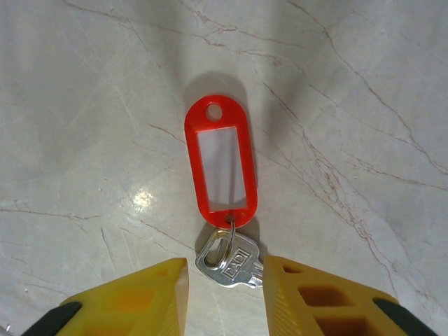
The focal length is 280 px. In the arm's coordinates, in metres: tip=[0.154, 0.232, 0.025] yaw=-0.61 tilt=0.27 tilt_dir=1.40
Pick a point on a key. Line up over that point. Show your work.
Key: at (231, 261)
Spot straight below the gripper: (229, 249)
Offset right in the image ≈ 0.000 m
Offset up in the image ≈ -0.006 m
Image right, in the arm's axes = (cos(yaw), sin(yaw)) = (cos(-0.61), sin(-0.61)) = (0.820, -0.573)
Image up, in the arm's axes = (-sin(yaw), cos(yaw)) = (0.573, 0.820)
Move = offset right · image right + offset up · image up = 0.000 · (0.820, -0.573) + (-0.006) · (0.573, 0.820) = (-0.003, -0.005) m
Target = tip + move = (0.154, 0.232) + (-0.003, -0.005) = (0.151, 0.227) m
Length of the move = √((-0.003)² + (-0.005)²) = 0.006 m
Already lined up (within 0.02 m)? 0.006 < 0.02, so yes
